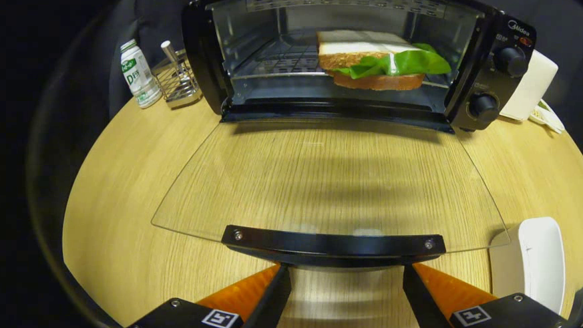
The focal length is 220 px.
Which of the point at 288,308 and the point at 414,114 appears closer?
the point at 288,308

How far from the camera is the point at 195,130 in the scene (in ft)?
0.894

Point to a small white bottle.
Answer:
(139, 73)

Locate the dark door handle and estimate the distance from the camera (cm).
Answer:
[334,244], 10.2 cm

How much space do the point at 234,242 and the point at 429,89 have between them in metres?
0.247

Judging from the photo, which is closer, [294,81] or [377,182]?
[377,182]

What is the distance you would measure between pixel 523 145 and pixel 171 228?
0.479 m

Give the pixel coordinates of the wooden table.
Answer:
(110, 197)

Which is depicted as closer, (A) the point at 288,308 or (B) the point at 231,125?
(A) the point at 288,308

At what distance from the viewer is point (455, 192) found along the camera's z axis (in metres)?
0.166

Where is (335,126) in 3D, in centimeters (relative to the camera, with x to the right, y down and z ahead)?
(4.7, -4.8, 23.5)

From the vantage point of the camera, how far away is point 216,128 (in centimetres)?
26.2

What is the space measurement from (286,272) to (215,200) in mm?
104

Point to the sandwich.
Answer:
[377, 60]

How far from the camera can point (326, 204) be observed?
7.03 inches

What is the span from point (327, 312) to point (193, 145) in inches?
9.58

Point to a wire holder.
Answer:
(177,80)

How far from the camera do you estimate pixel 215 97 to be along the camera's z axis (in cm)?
22.8

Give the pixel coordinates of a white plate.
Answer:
[533,260]

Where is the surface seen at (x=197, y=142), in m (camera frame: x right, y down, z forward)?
(-0.119, -0.031, 0.255)

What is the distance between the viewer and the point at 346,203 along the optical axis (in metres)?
0.176

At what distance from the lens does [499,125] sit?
21.9 cm

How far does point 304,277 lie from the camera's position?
0.143m
